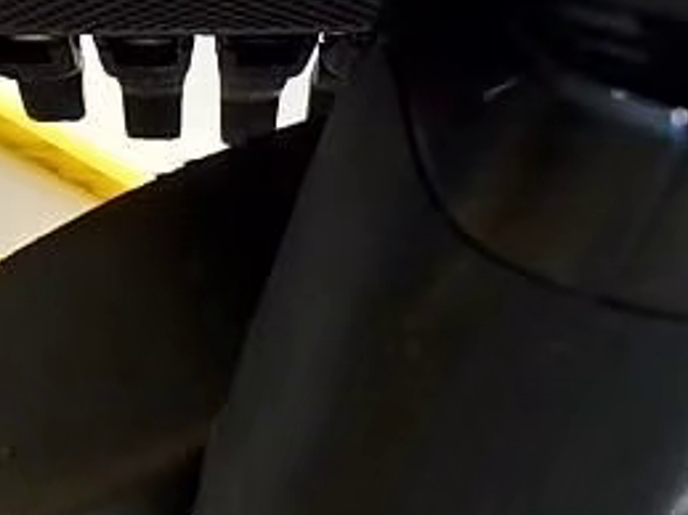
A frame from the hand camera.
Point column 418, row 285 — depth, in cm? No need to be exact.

The camera is 7 centimeters from point column 418, row 285.

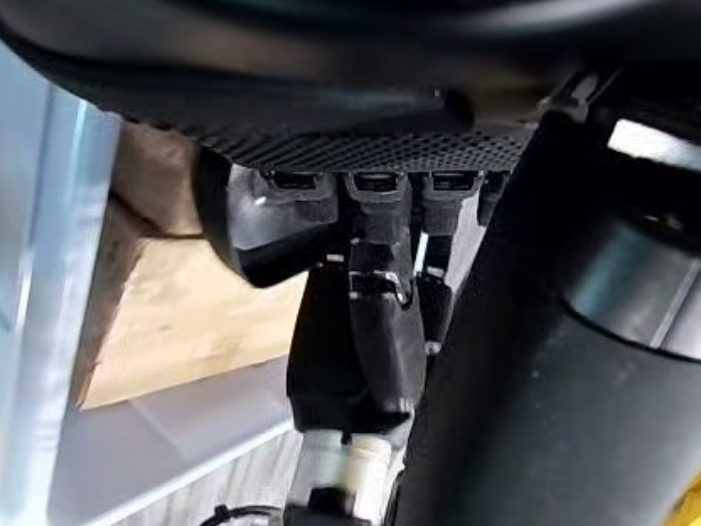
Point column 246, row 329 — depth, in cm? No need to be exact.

The camera is 54 centimeters from point column 246, row 329.

